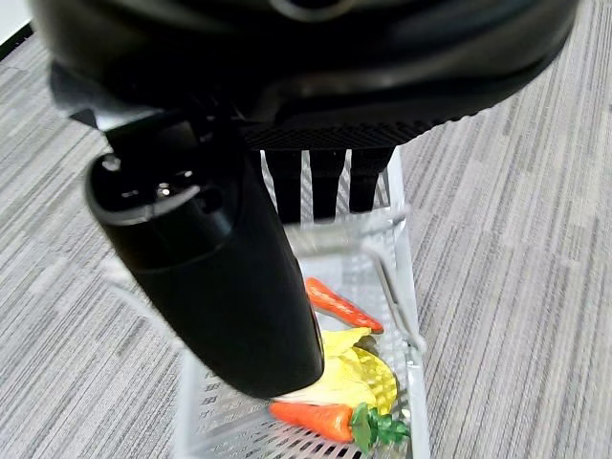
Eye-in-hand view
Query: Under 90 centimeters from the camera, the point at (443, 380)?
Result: Yes
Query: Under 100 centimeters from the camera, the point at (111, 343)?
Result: Yes
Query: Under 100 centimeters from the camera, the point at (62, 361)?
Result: Yes
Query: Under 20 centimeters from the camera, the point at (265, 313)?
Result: Yes
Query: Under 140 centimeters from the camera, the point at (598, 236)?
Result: Yes
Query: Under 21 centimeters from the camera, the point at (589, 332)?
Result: No
